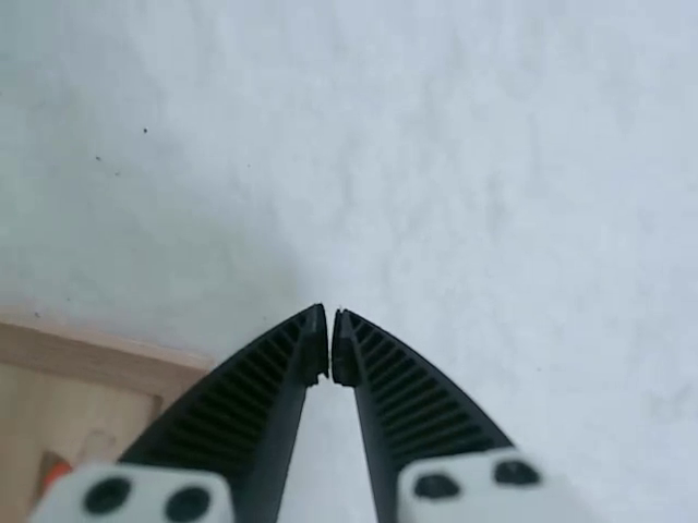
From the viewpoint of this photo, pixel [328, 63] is 13 centimetres away.
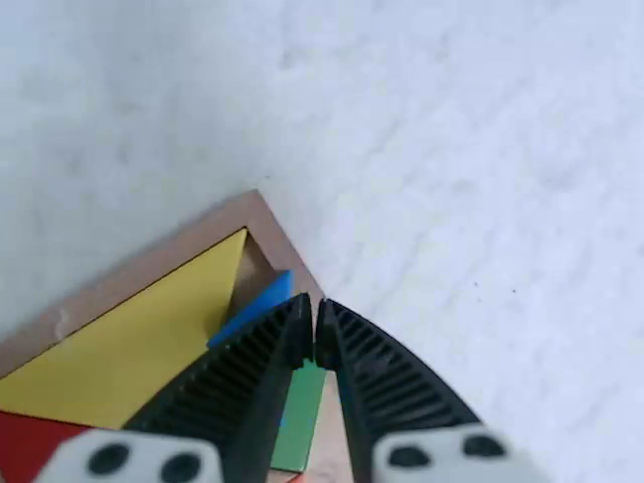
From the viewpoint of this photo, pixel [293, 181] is 16 centimetres away.
